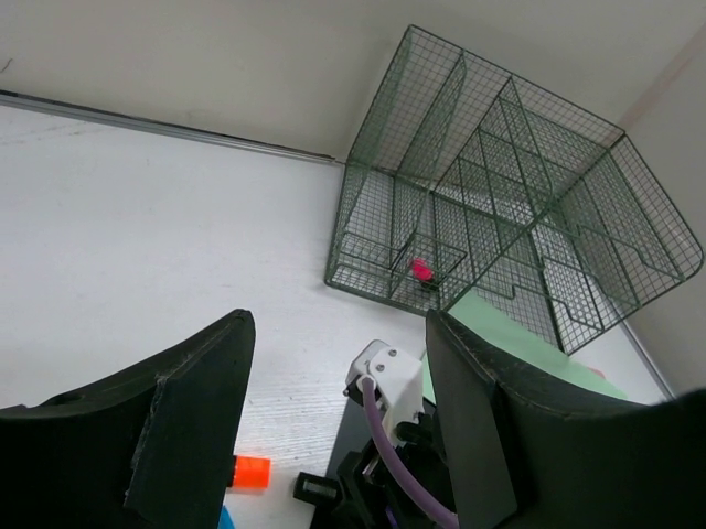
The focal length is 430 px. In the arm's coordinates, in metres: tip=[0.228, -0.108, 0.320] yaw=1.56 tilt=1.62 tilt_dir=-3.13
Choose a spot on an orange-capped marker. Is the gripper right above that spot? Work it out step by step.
Orange-capped marker: at (250, 471)
Where the gripper would land: (219, 521)
Gap right in the image ≈ 0.019 m
Gap up in the image ≈ 0.039 m
Image right, in the arm's axes = (cos(yaw), sin(yaw)) = (cos(1.56), sin(1.56)) = (0.011, 1.000)
Image up, in the arm's axes = (-sin(yaw), cos(yaw)) = (-1.000, 0.011)
Move = gap right × image right + gap up × image up = 0.019 × (0.011, 1.000) + 0.039 × (-1.000, 0.011) = (-0.039, 0.019) m
New position = tip + move = (0.228, -0.108) + (-0.039, 0.019) = (0.189, -0.089) m
Length of the move = √((-0.039)² + 0.019²) = 0.043 m
Lined up (within 0.02 m)? 0.043 ≥ 0.02, so no
